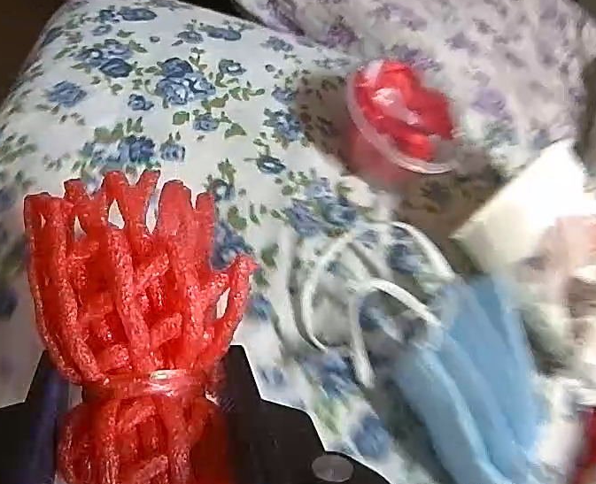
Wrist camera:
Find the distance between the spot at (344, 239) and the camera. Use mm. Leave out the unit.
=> 211
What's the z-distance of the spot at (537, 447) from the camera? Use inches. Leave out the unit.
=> 6
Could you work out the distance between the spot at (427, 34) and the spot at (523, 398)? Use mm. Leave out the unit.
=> 554
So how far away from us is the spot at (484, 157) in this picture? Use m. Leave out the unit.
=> 0.28
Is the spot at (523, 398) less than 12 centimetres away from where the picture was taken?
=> No.
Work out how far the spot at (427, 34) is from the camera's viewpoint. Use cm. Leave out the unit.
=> 62
